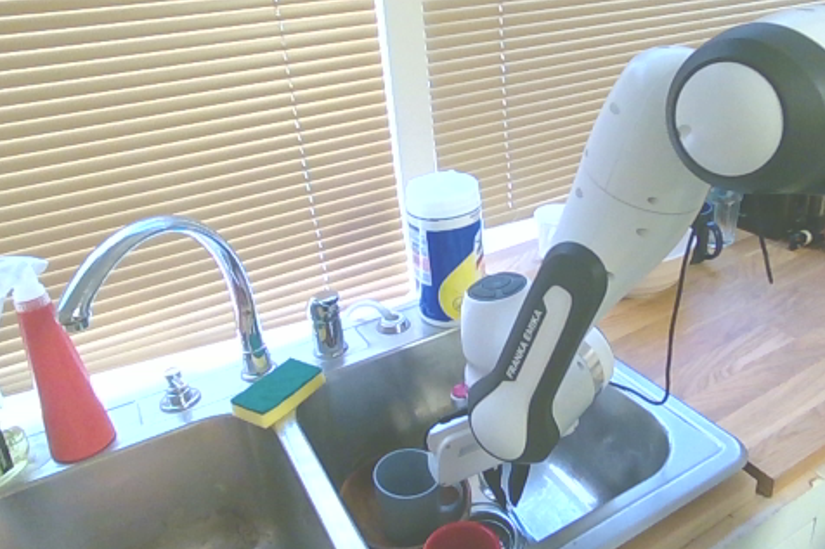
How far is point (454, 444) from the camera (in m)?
0.803
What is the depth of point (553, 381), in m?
0.611
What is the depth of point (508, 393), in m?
0.639
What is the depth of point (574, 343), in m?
0.590
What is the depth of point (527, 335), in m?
0.610
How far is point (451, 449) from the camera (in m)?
0.804
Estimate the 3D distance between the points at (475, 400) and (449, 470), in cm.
19.2
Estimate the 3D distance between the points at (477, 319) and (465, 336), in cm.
3.5
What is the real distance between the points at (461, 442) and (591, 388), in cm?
19.4
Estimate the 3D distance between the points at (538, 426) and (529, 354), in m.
0.074
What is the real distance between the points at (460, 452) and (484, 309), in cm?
20.1
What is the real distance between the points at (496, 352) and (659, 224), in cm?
27.1
